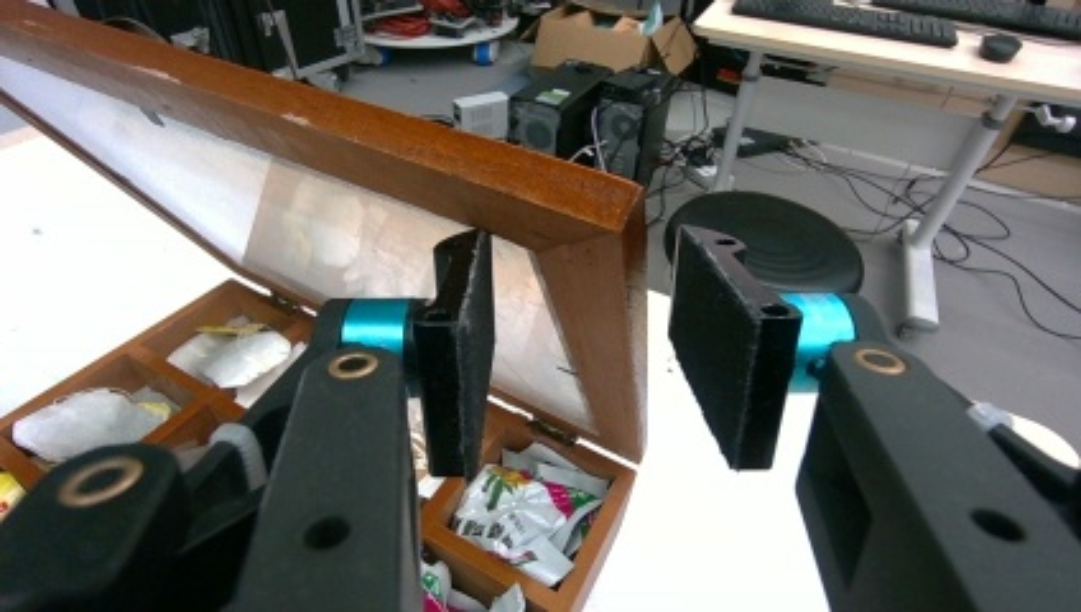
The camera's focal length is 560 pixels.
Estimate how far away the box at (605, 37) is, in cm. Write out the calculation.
True size ~ 69.5 cm
Endpoints: (537, 34), (695, 43)
Size in the image = sqrt((695 - 537)**2 + (43 - 34)**2) = 158 px
Distance from the camera = focal length * true size / size in the image = 560 * 69.5 / 158 = 246.3 cm
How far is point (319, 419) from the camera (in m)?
0.063
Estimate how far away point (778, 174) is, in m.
2.030
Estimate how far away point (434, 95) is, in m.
2.383
